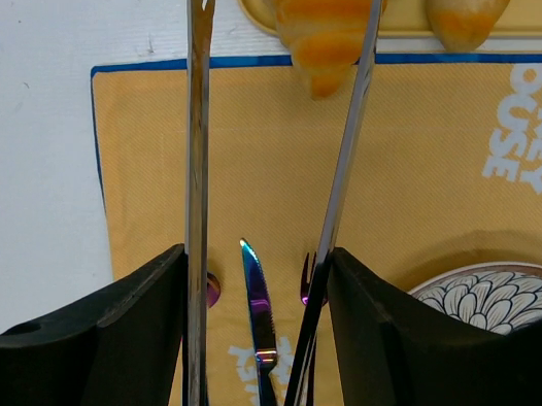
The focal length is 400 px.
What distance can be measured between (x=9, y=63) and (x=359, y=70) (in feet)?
0.81

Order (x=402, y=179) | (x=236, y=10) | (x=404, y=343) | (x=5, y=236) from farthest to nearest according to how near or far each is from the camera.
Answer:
(x=5, y=236), (x=402, y=179), (x=236, y=10), (x=404, y=343)

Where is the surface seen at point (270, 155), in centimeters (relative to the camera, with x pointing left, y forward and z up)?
(0.0, 29.8, 3.5)

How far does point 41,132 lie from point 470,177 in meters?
0.32

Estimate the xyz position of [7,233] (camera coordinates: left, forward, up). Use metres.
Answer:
(0.213, 0.324, -0.025)

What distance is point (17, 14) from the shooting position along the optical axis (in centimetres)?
28.0

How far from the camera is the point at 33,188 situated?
313 millimetres

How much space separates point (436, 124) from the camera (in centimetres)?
28.9

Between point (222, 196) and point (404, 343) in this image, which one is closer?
point (404, 343)

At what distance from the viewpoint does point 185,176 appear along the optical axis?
305mm

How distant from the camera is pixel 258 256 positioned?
1.051 ft

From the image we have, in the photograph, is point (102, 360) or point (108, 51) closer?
point (102, 360)

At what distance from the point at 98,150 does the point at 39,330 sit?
0.26 metres

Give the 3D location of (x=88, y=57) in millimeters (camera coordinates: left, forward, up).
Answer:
(130, 286, 104)

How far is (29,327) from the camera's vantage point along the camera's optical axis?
0.247 feet

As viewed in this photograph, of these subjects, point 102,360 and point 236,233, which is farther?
point 236,233

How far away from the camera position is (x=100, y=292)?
98 mm

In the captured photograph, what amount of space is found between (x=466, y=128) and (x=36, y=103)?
315 mm

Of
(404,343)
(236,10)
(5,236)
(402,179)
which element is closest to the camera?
(404,343)

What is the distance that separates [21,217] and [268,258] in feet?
0.66

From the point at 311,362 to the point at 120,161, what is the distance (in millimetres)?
228

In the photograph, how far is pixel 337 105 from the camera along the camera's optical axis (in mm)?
288

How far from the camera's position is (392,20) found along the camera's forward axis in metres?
0.27
